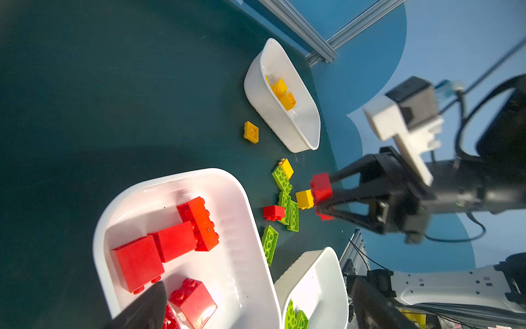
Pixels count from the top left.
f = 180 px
The axial distance from the jaws to the yellow lego at (304, 196) is 332 millimetres.
Aligning the TCP with the yellow brick at (283, 162) requires a shift to the right.
The left/right gap between the gripper fingers and the yellow lego at (304, 196) measures 115 millimetres to the right.
